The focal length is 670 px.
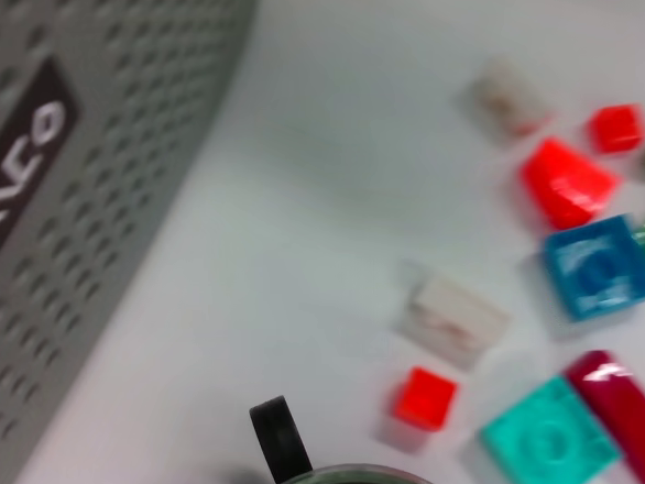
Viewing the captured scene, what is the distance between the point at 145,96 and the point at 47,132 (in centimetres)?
4.6

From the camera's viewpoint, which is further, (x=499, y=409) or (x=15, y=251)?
(x=499, y=409)

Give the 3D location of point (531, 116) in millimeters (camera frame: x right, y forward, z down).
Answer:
(82, 266, -50)

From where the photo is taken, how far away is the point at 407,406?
0.687ft

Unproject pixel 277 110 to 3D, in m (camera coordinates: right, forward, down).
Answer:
(-0.017, 0.262, -0.051)

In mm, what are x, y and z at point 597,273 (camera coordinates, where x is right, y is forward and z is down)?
(96, 235, 11)

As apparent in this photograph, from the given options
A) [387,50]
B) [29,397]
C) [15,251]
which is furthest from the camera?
[387,50]

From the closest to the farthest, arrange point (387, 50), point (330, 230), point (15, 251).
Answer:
point (15, 251)
point (330, 230)
point (387, 50)

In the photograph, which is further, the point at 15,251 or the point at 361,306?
the point at 361,306

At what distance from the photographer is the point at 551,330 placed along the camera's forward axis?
23.2cm

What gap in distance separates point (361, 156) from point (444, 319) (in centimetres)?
7.1

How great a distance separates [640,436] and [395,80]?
157mm

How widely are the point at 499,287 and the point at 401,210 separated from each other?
0.04 metres

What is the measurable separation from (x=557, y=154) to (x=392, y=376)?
0.340 feet

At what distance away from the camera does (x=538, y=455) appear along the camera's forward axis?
208mm

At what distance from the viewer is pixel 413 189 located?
251 millimetres

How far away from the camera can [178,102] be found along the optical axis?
0.685ft

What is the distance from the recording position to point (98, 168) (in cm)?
16.8

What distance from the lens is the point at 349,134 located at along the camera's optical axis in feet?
0.85

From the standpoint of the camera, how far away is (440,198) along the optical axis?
0.821 ft

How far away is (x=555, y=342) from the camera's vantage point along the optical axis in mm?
231

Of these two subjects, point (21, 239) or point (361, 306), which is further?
point (361, 306)

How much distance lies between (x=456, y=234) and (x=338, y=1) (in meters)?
0.12
